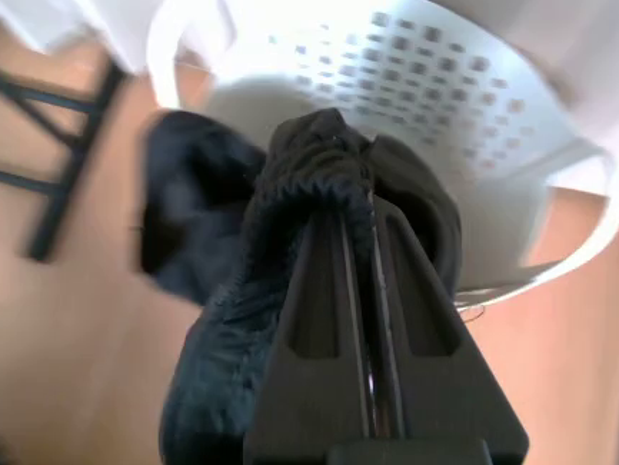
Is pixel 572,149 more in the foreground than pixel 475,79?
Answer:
yep
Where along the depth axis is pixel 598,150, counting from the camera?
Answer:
434 mm
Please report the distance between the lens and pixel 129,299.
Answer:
772 mm
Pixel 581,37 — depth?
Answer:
485 mm
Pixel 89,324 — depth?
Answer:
763 mm
